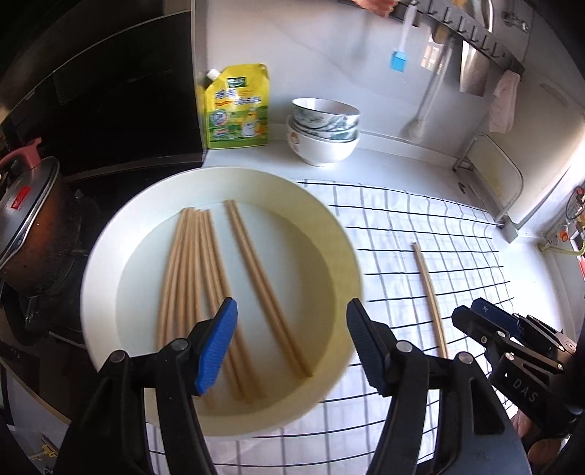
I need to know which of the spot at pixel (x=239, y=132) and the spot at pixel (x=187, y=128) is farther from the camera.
The spot at pixel (x=239, y=132).
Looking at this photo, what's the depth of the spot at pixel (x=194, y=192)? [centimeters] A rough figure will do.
Approx. 27cm.
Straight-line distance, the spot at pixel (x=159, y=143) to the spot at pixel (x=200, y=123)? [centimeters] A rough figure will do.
Approx. 9cm.
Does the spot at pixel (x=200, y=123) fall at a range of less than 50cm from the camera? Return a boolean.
True
